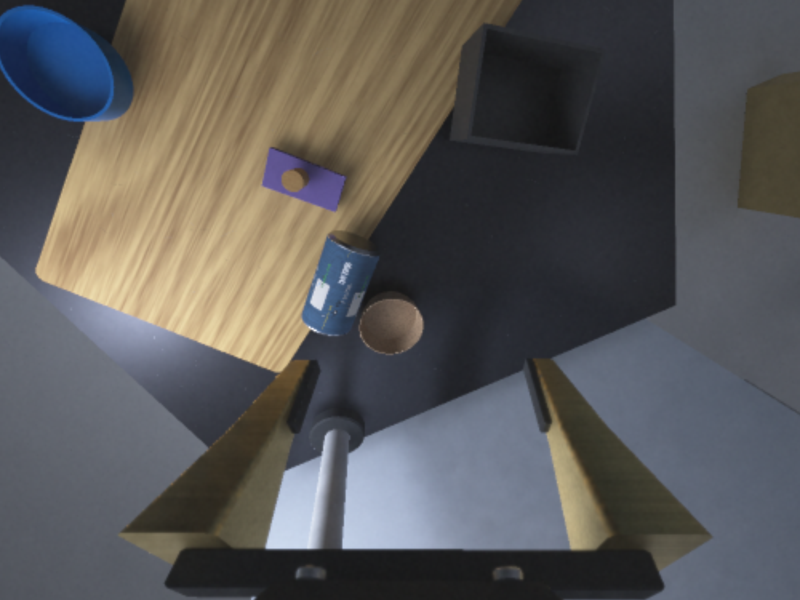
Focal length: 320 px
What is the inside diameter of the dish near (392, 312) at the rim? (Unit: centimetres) 9 centimeters
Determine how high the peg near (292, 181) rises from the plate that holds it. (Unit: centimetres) 4 centimeters
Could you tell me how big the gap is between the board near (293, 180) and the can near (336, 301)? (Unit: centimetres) 2 centimeters
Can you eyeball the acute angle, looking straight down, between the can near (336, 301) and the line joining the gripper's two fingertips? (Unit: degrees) 65 deg
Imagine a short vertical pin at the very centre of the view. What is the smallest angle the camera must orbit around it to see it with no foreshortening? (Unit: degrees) 64 deg
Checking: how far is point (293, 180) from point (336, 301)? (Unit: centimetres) 14 centimeters
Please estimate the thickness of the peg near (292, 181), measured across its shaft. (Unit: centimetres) 2 centimeters
